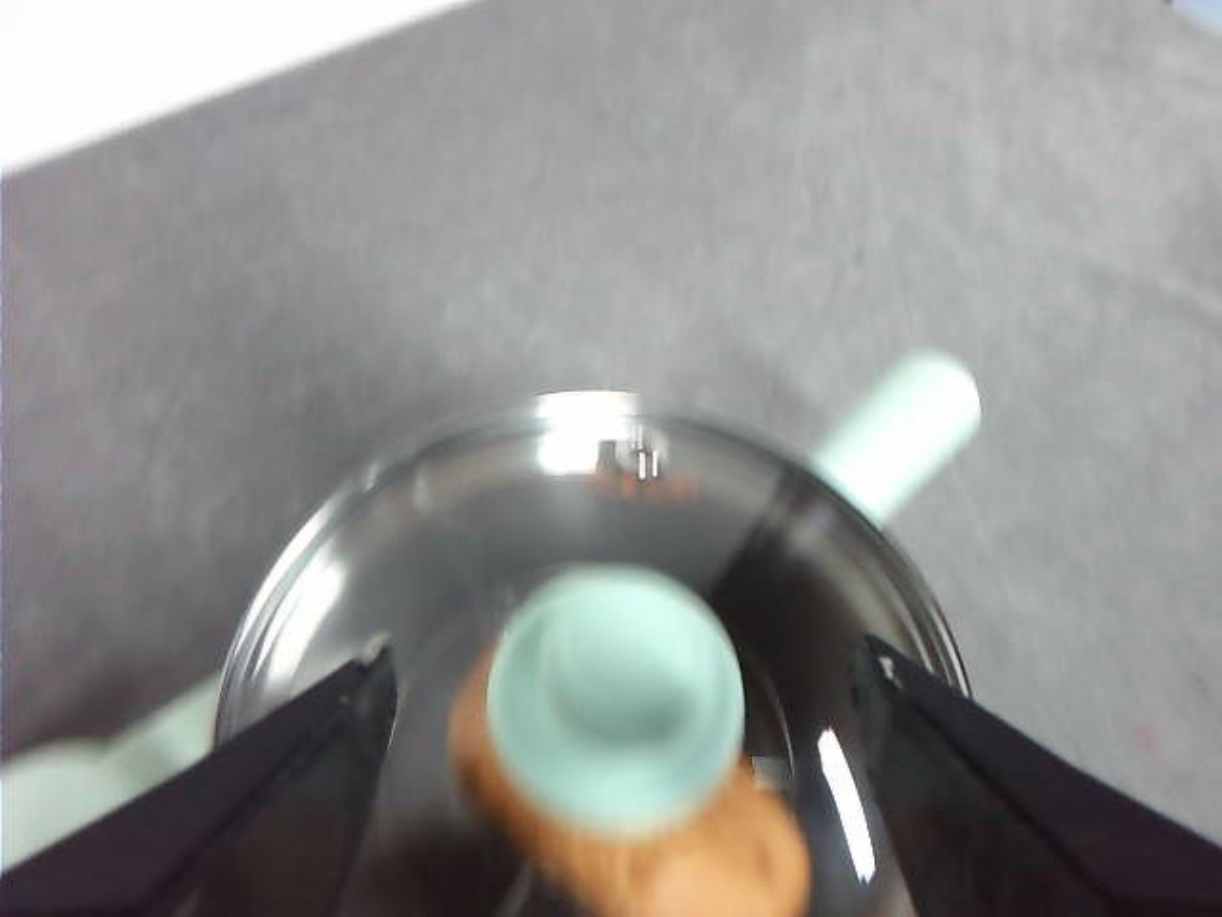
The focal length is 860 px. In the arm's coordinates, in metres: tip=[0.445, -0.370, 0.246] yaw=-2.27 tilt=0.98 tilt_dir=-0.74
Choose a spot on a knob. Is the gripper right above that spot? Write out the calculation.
Knob: at (615, 696)
Where the gripper would land: (622, 724)
Offset right in the picture ≈ -0.002 m
Offset up in the picture ≈ 0.004 m
Picture right, in the arm's axes = (cos(yaw), sin(yaw)) = (cos(-2.27), sin(-2.27)) = (-0.644, -0.765)
Picture up, in the arm's axes = (-sin(yaw), cos(yaw)) = (0.765, -0.644)
Move = offset right × picture right + offset up × picture up = -0.002 × (-0.644, -0.765) + 0.004 × (0.765, -0.644) = (0.004, -0.001) m
Target = tip + move = (0.445, -0.370) + (0.004, -0.001) = (0.449, -0.371) m
Length of the move = √(0.004² + (-0.001)²) = 0.004 m
Lined up (within 0.02 m)? 0.004 < 0.02, so yes
